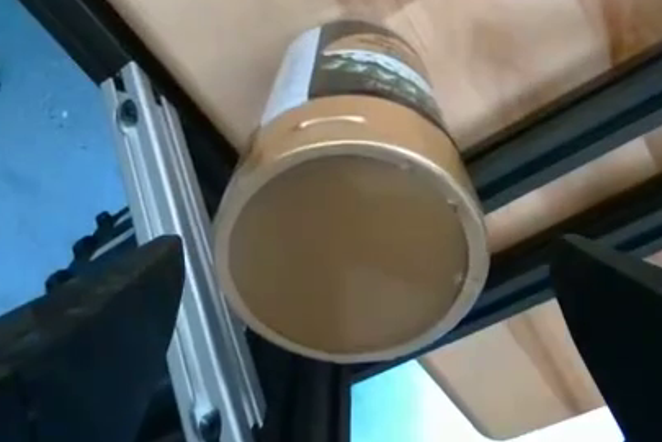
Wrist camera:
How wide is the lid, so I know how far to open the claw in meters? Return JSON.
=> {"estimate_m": 0.058}
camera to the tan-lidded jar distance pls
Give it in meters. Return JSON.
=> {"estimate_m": 0.122}
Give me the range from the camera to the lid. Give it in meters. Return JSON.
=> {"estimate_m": 0.127}
